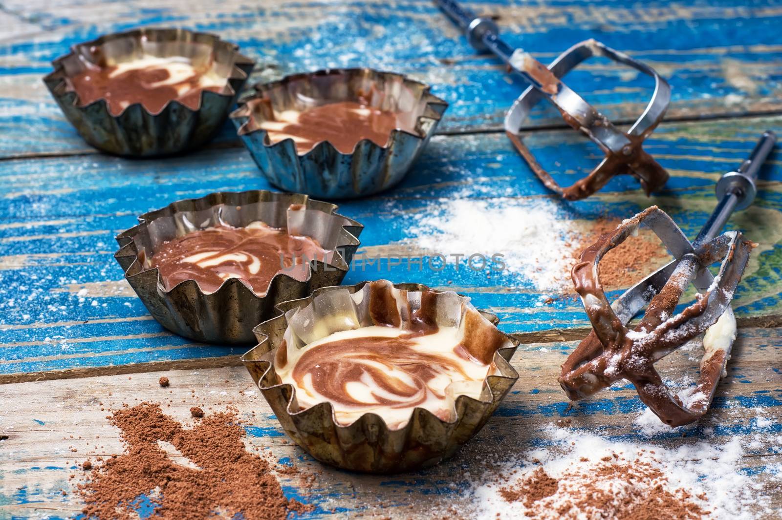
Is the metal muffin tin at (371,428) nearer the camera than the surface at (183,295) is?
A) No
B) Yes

B) Yes

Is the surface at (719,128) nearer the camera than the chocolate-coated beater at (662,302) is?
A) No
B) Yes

A) No

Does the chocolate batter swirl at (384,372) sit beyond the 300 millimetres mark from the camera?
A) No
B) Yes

B) Yes

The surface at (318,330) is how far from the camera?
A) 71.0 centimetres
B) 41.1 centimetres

B) 41.1 centimetres

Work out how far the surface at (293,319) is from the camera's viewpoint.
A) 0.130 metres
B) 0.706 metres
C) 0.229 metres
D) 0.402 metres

D) 0.402 metres

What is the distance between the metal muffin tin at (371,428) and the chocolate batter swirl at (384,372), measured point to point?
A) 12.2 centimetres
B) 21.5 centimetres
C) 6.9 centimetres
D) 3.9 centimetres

D) 3.9 centimetres

